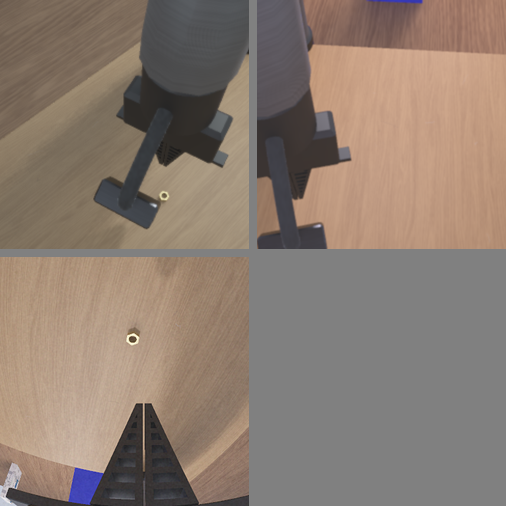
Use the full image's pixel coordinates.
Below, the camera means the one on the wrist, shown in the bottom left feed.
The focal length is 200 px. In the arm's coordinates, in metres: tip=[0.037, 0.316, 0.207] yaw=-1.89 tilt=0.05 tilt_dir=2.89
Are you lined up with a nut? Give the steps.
Nut: at (131, 340)
Spot straight below the gripper: (143, 335)
Offset right in the picture ≈ -0.013 m
Offset up in the picture ≈ -0.005 m
Picture right, in the arm's axes = (cos(yaw), sin(yaw)) = (cos(-1.89), sin(-1.89)) = (-0.314, -0.949)
Picture up, in the arm's axes = (-sin(yaw), cos(yaw)) = (0.949, -0.314)
Move = offset right · picture right + offset up · picture up = -0.013 · (-0.314, -0.949) + (-0.005) · (0.949, -0.314) = (-0.001, 0.014) m
New position = tip + move = (0.037, 0.316) + (-0.001, 0.014) = (0.036, 0.330) m
Length of the move = √((-0.001)² + 0.014²) = 0.014 m
Lined up (within 0.02 m)? 0.014 < 0.02, so yes
